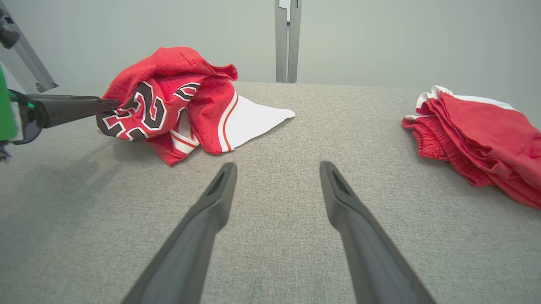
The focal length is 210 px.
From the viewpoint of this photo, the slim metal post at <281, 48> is 691 millimetres away.
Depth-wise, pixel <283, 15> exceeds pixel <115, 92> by 370 millimetres.
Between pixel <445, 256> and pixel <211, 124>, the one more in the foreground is pixel <445, 256>.
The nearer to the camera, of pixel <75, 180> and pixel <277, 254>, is pixel <277, 254>.
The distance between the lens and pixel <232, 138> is 291 millimetres.
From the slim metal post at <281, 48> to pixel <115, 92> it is 562 millimetres.
